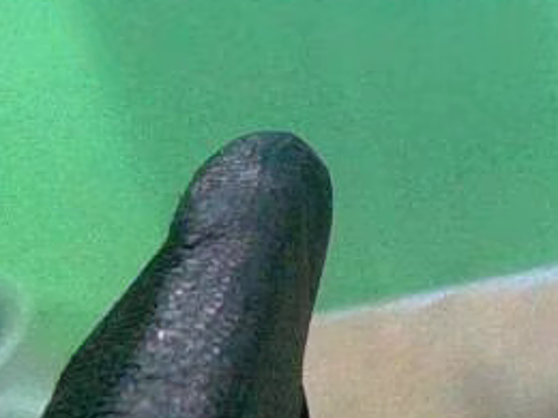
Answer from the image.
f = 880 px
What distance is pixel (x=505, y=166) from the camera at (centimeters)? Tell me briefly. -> In camera coordinates, pixel (x=505, y=166) has a depth of 34.3 centimetres.
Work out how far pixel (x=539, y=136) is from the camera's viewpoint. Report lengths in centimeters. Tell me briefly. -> The depth of pixel (x=539, y=136) is 33.4 centimetres.
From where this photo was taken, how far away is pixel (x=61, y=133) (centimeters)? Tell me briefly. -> In this image, the depth of pixel (x=61, y=133) is roughly 34.0 centimetres.
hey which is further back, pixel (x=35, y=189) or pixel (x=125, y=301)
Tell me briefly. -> In this photo, of pixel (x=35, y=189) and pixel (x=125, y=301), the more distant one is pixel (x=35, y=189).
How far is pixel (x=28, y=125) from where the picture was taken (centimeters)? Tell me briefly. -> In camera coordinates, pixel (x=28, y=125) has a depth of 33.8 centimetres.
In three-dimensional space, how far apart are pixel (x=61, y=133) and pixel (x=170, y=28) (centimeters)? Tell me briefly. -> distance from pixel (x=61, y=133) to pixel (x=170, y=28) is roughly 6.1 centimetres
